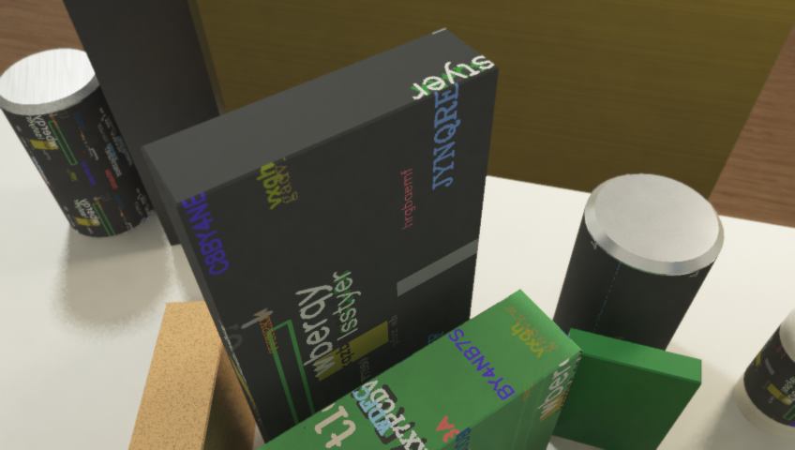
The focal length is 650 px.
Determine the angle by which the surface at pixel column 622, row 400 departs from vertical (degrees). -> 0°
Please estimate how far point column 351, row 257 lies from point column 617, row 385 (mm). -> 155 mm
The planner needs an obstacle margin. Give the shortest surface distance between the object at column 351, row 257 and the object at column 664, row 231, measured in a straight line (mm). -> 59 mm
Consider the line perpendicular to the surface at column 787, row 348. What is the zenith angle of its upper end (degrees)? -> 89°
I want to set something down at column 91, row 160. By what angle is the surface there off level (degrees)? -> 90°
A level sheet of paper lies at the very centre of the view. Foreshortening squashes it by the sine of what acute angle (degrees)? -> 48°
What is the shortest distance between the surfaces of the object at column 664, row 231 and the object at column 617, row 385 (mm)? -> 21 mm
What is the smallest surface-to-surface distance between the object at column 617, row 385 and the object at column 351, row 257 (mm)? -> 49 mm
